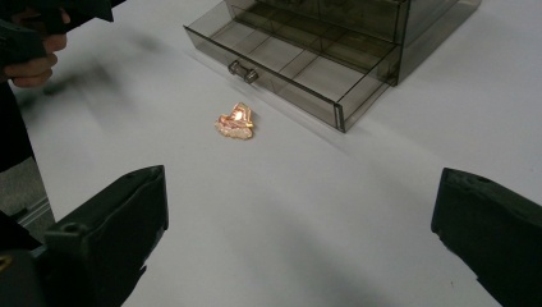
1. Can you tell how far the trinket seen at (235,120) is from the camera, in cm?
about 24.0 centimetres
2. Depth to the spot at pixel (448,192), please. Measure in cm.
about 8.2 centimetres
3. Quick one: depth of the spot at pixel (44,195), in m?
about 1.277 metres
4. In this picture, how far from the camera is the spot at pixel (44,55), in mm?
about 237 millimetres
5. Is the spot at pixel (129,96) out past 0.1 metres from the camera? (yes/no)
yes
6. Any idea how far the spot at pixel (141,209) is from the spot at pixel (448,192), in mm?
about 85 millimetres
